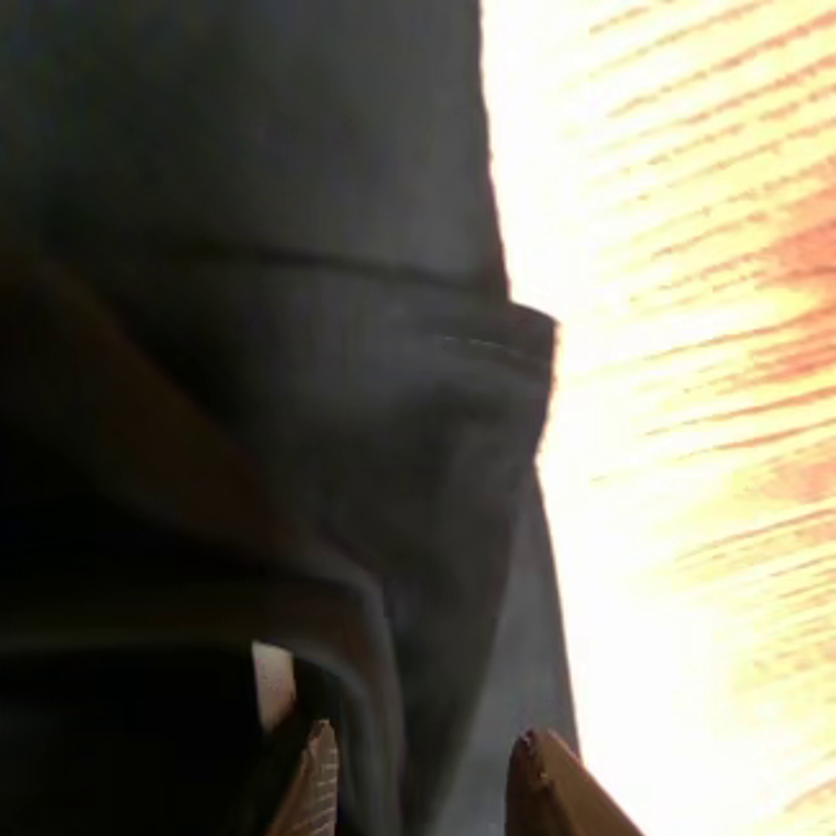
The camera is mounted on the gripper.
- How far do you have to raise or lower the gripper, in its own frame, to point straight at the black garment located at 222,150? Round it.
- up 0.05 metres
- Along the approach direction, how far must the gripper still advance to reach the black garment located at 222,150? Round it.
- around 0.12 metres
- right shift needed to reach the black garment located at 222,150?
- no
